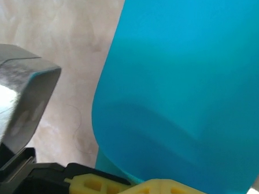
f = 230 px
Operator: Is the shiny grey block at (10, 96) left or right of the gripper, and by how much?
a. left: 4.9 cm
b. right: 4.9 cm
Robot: a
